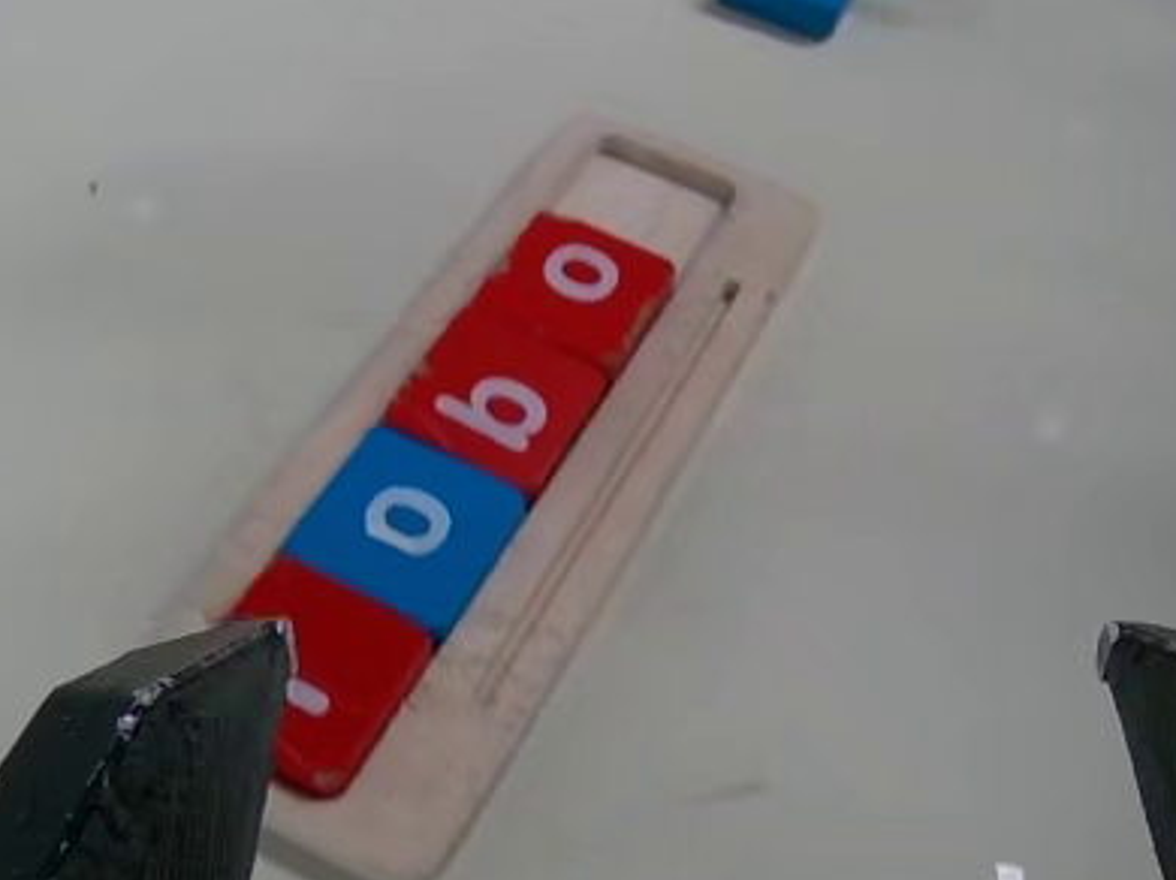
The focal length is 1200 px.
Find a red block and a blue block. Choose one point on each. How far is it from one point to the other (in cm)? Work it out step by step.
Red block: at (502, 399), depth ~ 21.4 cm
Blue block: at (405, 525), depth ~ 19.8 cm
Gap across the image ~ 2.8 cm
Depth gap = 21.4 - 19.8 = 1.6 cm
Straight-line distance = sqrt(gap across the image**2 + depth gap**2) = sqrt(2.8**2 + 1.6**2) = 3.2 cm
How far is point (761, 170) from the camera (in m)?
0.26
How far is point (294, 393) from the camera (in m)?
0.21
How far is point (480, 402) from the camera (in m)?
0.21
